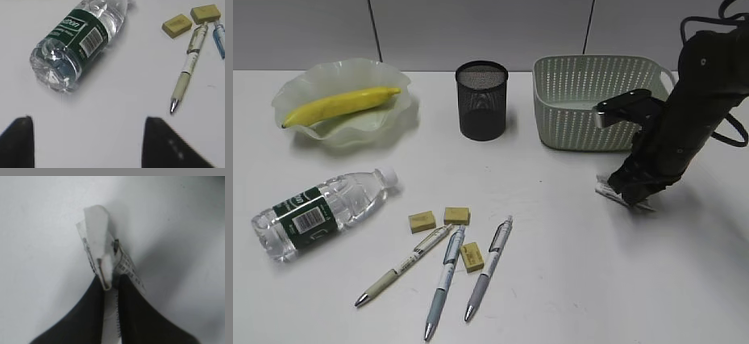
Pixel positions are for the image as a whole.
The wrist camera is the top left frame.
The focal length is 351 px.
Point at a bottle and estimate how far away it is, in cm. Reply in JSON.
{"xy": [81, 37], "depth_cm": 38.0}
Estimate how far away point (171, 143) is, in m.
0.097
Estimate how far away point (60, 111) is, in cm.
38.5
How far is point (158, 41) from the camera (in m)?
0.446
